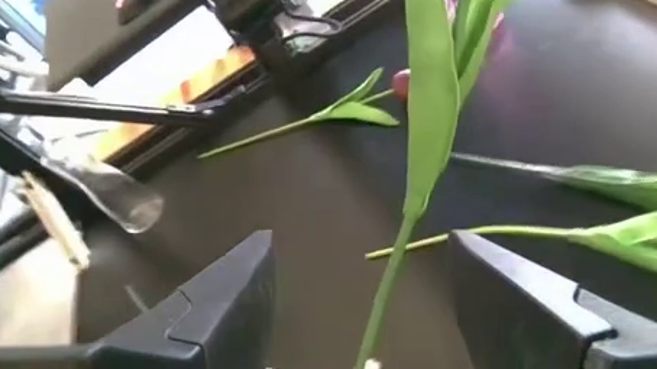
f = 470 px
Prompt: Which is further off, the surface at x=643, y=117 or the surface at x=125, y=6?
Response: The surface at x=125, y=6.

Prompt: what is the distance from camera to the surface at x=133, y=13 minus the distance to the surface at x=284, y=313
Response: 47.4cm.

Prompt: Quick one: depth of the surface at x=319, y=62?
Response: 66.7cm.

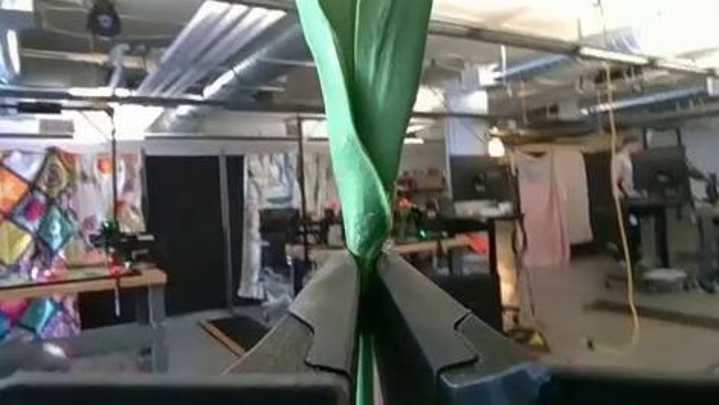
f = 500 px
Prompt: Which is further off, the surface at x=11, y=362 or the surface at x=672, y=199?
Response: The surface at x=672, y=199.

Prompt: Quick one: depth of the surface at x=225, y=246?
Response: 470.4cm.

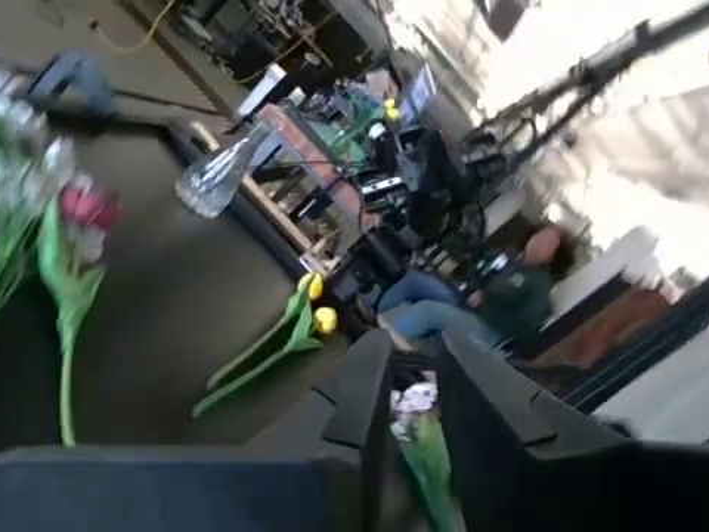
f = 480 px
Prompt: Which is further off, the surface at x=185, y=92 or the surface at x=347, y=113?
Response: The surface at x=185, y=92.

Prompt: Quick one: depth of the surface at x=102, y=396?
Response: 31.9cm.

